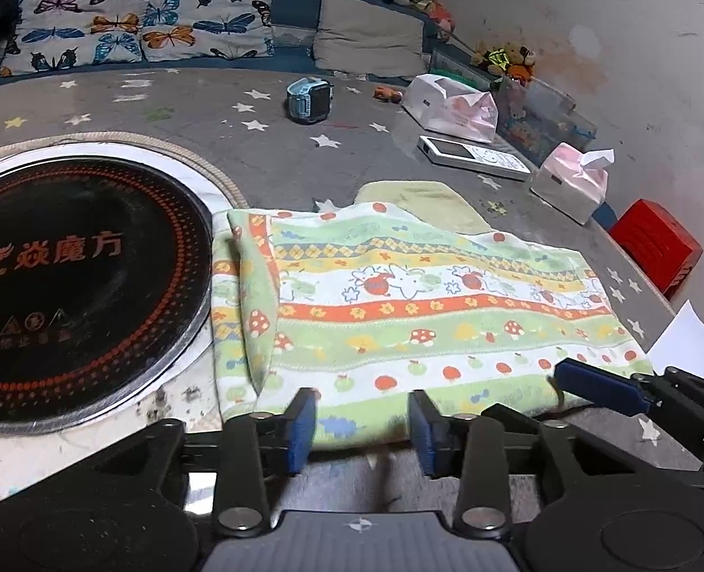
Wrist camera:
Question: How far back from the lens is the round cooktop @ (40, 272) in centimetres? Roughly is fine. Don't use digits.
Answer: twenty centimetres

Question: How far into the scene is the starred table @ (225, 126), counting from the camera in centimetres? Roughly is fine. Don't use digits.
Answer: thirty-eight centimetres

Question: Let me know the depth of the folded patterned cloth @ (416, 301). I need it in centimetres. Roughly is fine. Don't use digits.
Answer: twenty-four centimetres

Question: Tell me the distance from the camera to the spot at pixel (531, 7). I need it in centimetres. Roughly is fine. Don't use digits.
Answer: one hundred seventy-two centimetres

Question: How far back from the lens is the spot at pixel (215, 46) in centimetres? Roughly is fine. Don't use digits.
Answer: one hundred fifty-two centimetres

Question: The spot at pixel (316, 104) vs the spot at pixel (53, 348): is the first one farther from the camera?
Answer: yes

